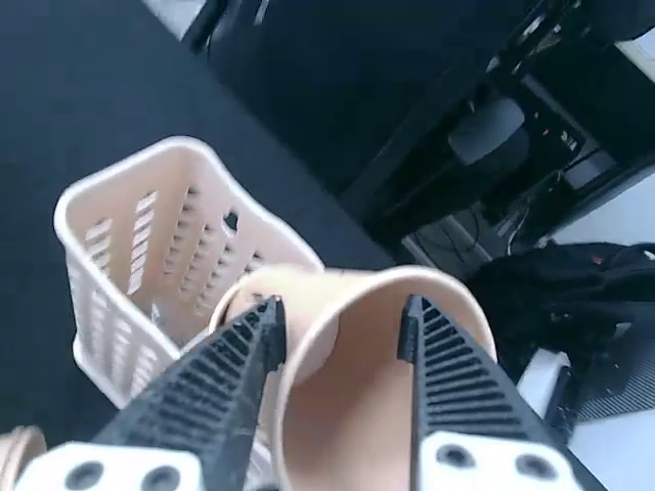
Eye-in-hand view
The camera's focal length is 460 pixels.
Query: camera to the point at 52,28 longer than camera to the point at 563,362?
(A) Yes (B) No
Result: (B) No
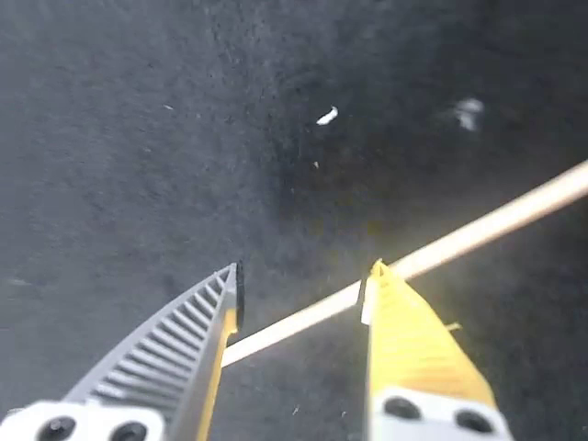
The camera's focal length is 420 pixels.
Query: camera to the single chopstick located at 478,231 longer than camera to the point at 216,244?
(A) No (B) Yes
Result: (A) No
